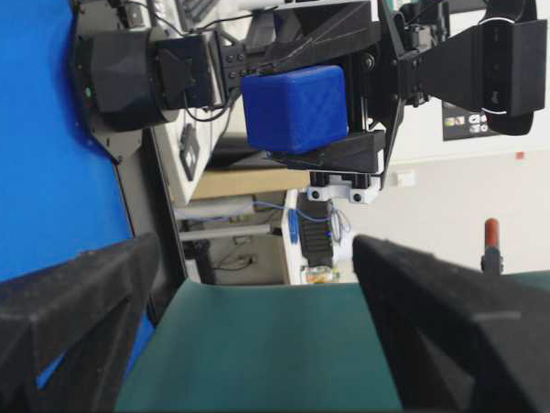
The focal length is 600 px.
<question>Tell me the distance between the camera and the held block seen at (296, 107). In mm, please. Reply in plain English.</question>
<answer>Close to 290 millimeters.</answer>
<question>How far from the camera would you say point (250, 46) is, in mm? Reply in plain English.</question>
<answer>777 millimeters, roughly.</answer>
<question>If I'm looking through this camera, how far away is point (534, 70), in mm? Reply in plain English.</question>
<answer>The camera is 361 millimeters from point (534, 70).</answer>
